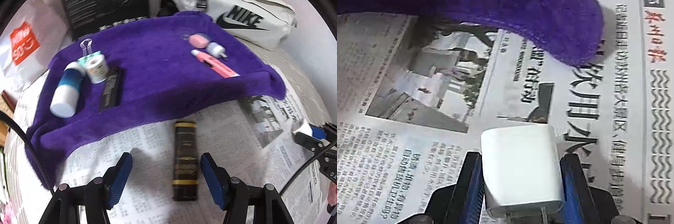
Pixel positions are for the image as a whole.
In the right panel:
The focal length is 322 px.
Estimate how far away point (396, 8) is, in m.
0.193
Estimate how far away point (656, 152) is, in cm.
13.1
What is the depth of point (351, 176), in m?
0.137
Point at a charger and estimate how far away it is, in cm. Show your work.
Location: (521, 170)
Edge pixels: (485, 192), (561, 183)
Size in pixels = √((561 − 485)² + (192 − 183)²) = 77 px
Physical size ≈ 2.6 cm
Depth = focal length × physical size / size in pixels = 322 × 2.6 / 77 = 10.9 cm
